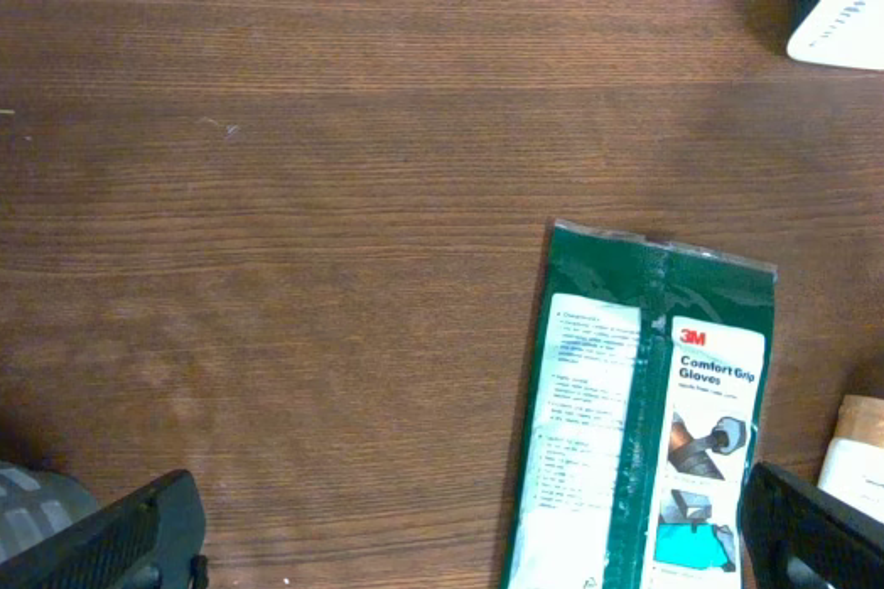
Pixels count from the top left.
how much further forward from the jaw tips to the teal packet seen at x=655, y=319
about 210 mm

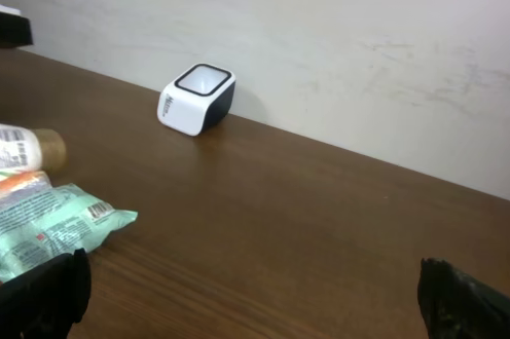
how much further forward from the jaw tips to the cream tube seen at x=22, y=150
about 217 mm

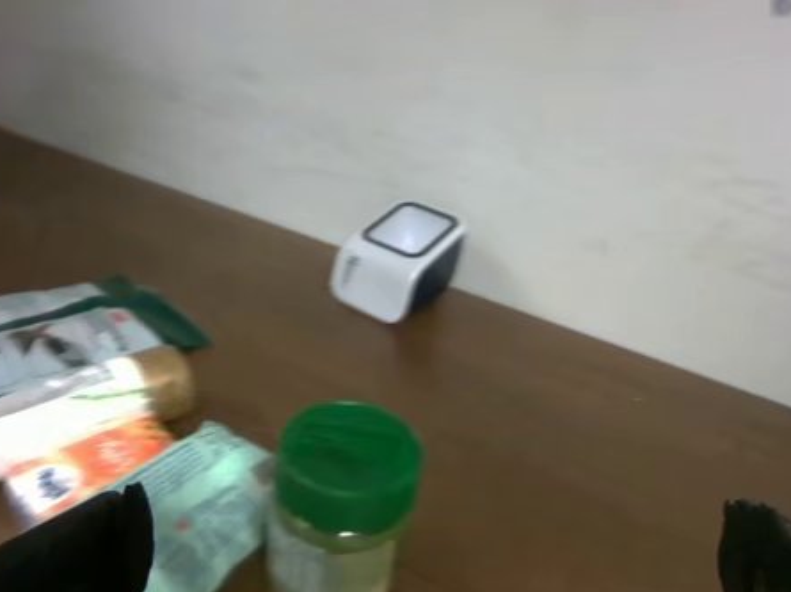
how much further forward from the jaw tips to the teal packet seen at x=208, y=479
about 158 mm

